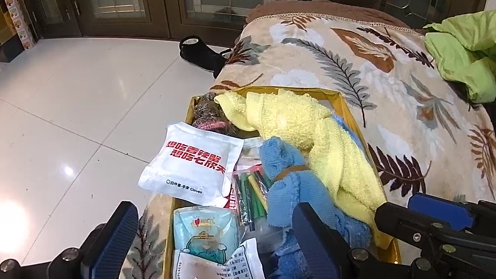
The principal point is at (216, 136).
What translation vector, in inches, points from the camera to the white red-lettered glove packet? Axes: x right, y down, z forward.
Answer:
[-0.8, 0.8, 8.1]
